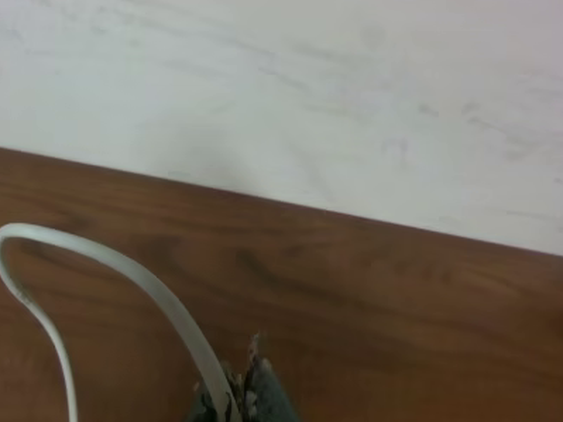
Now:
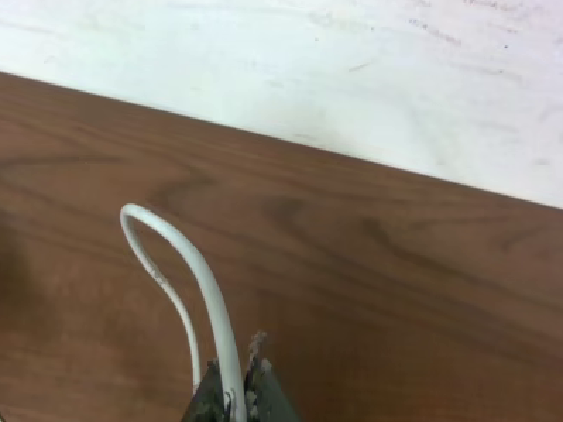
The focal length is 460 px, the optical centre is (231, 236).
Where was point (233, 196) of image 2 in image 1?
[109, 237]
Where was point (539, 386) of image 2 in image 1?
[399, 389]
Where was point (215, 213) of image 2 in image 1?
hidden
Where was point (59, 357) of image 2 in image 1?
out of view
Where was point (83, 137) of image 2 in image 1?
out of view
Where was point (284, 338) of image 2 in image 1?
[164, 375]
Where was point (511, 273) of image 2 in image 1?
[372, 288]
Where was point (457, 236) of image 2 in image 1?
[324, 259]
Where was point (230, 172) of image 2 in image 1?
[105, 213]
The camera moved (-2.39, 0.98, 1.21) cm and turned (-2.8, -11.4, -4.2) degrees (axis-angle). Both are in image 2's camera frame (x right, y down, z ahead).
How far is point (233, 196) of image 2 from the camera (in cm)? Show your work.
Same point in image 1: (109, 237)
Lens distortion: small
Without the rotation = (109, 237) rotated by (2.8, 11.4, 4.2) degrees = (204, 209)
Shift in x = 204 - 233 = -29 px
Pixels from centre = 204 - 231 = -27 px
Depth = (focal length * move right - pixels from centre * move ahead) / shift = (460 * (-2.39) - (-27) * 1.21) / (-29) = (-1099.4 - (-32.67)) / (-29) = -1066.73 / (-29) = 36.8 cm
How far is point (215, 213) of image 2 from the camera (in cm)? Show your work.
Same point in image 1: hidden, so can't triangulate
Depth ≈ 35.5 cm
